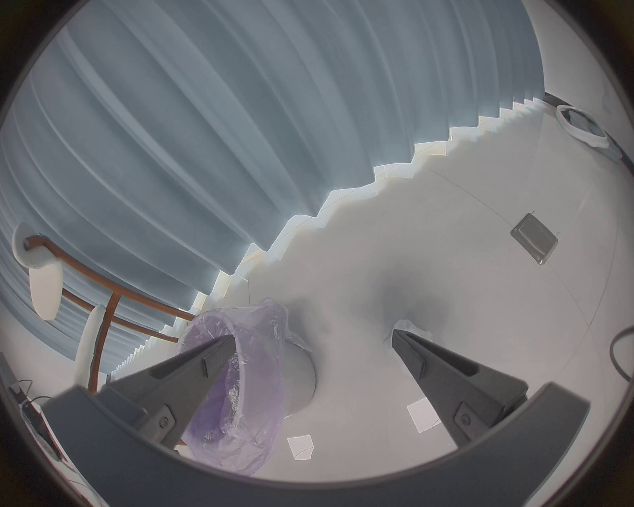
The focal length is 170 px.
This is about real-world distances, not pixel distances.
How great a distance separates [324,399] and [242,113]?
27.36 inches

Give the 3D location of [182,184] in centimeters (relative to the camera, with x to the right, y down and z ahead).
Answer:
(-42.9, -22.4, 44.0)

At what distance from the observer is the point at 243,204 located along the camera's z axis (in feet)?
1.68

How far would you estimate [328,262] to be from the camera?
0.51 metres

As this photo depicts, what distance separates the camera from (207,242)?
55.3 centimetres

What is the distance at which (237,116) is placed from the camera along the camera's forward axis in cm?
33.3

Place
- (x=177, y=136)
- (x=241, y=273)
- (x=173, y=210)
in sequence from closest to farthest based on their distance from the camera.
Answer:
1. (x=177, y=136)
2. (x=173, y=210)
3. (x=241, y=273)

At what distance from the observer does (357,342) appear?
1.161ft

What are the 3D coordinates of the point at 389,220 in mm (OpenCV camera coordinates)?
(223, -99, 482)

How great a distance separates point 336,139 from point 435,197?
0.35 meters

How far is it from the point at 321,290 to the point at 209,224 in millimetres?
456

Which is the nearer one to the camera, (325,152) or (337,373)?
(337,373)

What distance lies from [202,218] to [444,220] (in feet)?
2.50

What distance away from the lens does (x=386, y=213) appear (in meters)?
0.50

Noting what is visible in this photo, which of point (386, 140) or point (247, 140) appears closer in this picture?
point (247, 140)

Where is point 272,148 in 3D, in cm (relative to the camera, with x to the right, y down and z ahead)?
(-11.4, -28.0, 40.3)

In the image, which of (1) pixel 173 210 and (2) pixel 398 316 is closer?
(2) pixel 398 316

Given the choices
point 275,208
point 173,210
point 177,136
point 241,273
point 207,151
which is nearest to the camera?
point 177,136

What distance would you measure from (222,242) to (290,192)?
318 millimetres

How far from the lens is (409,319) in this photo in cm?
32.6

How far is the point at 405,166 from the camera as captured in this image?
56.9cm

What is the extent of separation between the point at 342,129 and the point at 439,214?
0.36 m

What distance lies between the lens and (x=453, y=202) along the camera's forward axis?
401 mm
